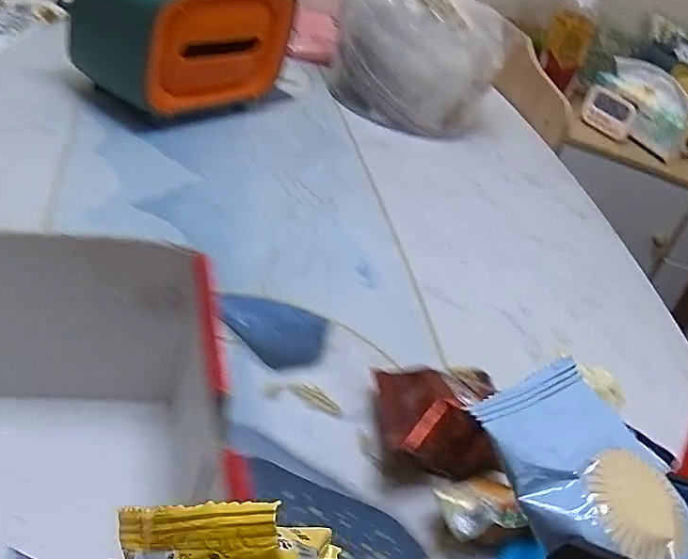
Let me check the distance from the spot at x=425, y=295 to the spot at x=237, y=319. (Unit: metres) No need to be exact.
0.16 metres
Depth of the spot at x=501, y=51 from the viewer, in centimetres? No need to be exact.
82 centimetres
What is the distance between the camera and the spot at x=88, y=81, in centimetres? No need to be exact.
71 centimetres
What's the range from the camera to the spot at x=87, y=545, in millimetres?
301 millimetres
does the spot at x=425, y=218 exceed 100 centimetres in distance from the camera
no
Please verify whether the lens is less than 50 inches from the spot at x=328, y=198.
yes
